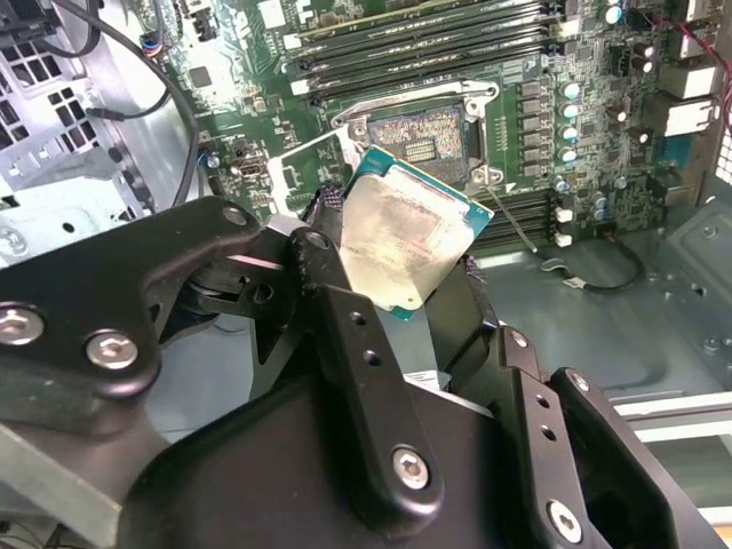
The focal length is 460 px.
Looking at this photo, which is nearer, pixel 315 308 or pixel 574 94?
pixel 315 308

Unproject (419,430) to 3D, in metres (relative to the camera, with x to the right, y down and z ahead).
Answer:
(0.008, 0.024, 0.068)

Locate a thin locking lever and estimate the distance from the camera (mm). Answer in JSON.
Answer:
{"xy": [511, 221], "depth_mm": 316}

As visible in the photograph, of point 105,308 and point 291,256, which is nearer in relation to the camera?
point 105,308

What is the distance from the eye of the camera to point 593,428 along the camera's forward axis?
0.100m

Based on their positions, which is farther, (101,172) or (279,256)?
(101,172)

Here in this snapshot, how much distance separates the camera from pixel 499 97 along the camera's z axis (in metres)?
0.272

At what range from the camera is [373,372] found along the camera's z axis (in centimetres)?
7.5

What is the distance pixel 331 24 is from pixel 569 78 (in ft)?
0.464

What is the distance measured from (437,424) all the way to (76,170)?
0.231 meters

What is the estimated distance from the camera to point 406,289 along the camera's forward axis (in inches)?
6.15

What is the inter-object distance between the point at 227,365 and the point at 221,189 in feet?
0.391

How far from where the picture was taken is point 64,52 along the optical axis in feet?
0.823

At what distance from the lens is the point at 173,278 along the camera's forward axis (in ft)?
0.270

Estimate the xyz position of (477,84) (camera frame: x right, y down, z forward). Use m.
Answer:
(0.067, -0.111, 0.267)

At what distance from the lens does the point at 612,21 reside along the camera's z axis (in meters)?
0.242

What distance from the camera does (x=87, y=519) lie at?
55 mm

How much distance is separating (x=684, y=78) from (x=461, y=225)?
0.637 feet
